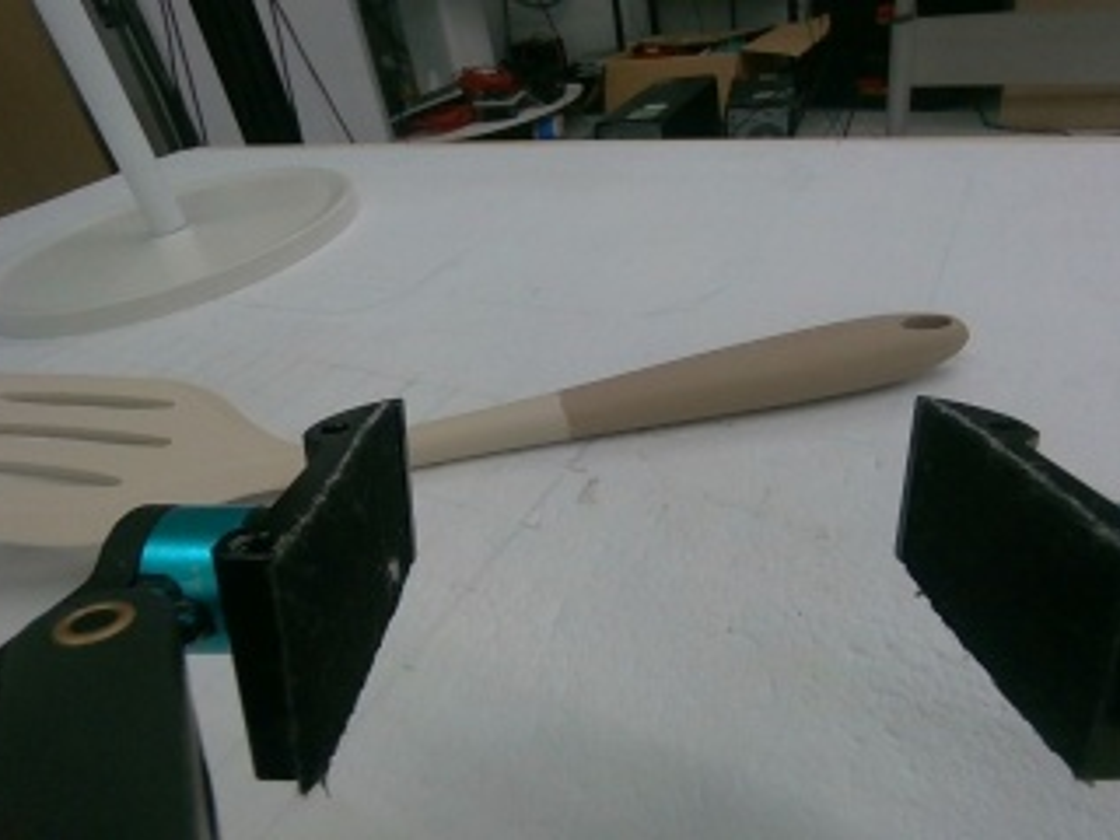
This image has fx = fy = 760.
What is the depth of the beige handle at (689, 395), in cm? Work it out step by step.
True size ≈ 1.7 cm
Opposite edges: (682, 361), (694, 419)
Size in pixels = √((694 − 682)² + (419 − 361)²) = 59 px
Distance = focal length × true size / size in pixels = 760 × 1.7 / 59 = 21.9 cm
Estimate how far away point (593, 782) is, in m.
0.136
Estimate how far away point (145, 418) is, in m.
0.225
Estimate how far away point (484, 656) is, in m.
0.164
